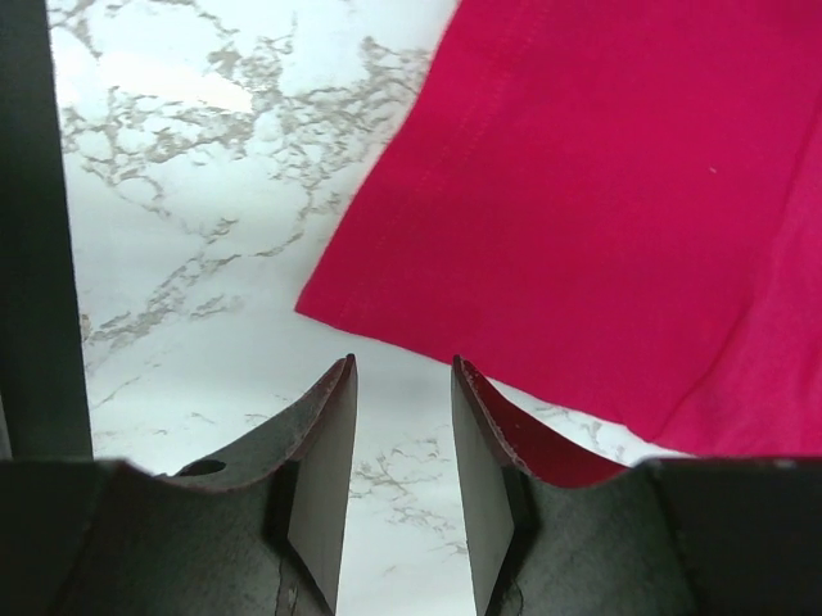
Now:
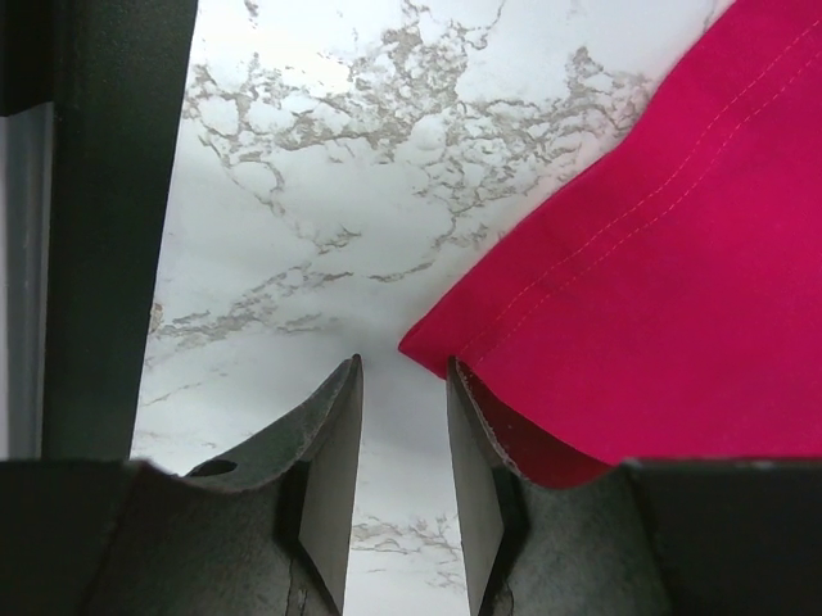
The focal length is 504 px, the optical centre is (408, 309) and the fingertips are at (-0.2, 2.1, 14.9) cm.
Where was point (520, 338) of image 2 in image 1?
[394, 280]
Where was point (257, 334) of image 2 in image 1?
[175, 323]
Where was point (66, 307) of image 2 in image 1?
[4, 333]
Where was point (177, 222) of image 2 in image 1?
[82, 240]
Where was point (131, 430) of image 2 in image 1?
[89, 432]
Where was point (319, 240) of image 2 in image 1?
[204, 232]
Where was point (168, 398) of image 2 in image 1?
[114, 397]
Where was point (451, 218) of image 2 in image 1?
[307, 192]
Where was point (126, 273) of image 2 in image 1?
[50, 293]
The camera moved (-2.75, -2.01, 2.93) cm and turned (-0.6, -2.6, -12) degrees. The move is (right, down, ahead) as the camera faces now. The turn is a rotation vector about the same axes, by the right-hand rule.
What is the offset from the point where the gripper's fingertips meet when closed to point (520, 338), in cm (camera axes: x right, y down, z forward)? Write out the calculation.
In image 1: (394, 280)
Lens distortion: small
With the camera's turn undone = (394, 280) rotated by (0.6, 2.6, 12) degrees = (424, 275)
Shift in x = 424 - 520 = -96 px
Pixels from centre = 424 - 408 = 16 px
Depth = (focal length * move right - pixels from centre * move ahead) / shift = (504 * (-2.75) - 16 * 2.93) / (-96) = (-1386 - 46.88) / (-96) = -1432.88 / (-96) = 14.9 cm
Right of the camera = (x - centre x) * depth / focal length = (520 - 408) * 14.9 / 504 = 3.3 cm
Down from the camera = (y - centre y) * depth / focal length = (338 - 309) * 14.9 / 504 = 0.9 cm
From the fingertips = (right, down, depth) - fingertips = (3.3, 0.9, 14.9) - (-0.2, 2.1, 14.9) = (3.5, -1.2, 0.0) cm
Between the fingers? maybe
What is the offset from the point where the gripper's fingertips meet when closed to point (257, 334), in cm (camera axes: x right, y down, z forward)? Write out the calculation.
In image 1: (175, 323)
Lens distortion: small
With the camera's turn undone = (175, 323) rotated by (0.6, 2.6, 12) degrees = (205, 272)
Shift in y = 272 - 334 = -62 px
Pixels from centre = 272 - 309 = -37 px
Depth = (focal length * move down - pixels from centre * move ahead) / shift = (504 * (-2.01) - (-37) * 2.93) / (-62) = (-1013.04 - (-108.41)) / (-62) = -904.63 / (-62) = 14.6 cm
Right of the camera = (x - centre x) * depth / focal length = (257 - 408) * 14.6 / 504 = -4.4 cm
Down from the camera = (y - centre y) * depth / focal length = (334 - 309) * 14.6 / 504 = 0.7 cm
From the fingertips = (right, down, depth) - fingertips = (-4.4, 0.7, 14.6) - (-0.2, 2.1, 14.9) = (-4.2, -1.4, -0.3) cm
Between the fingers? maybe
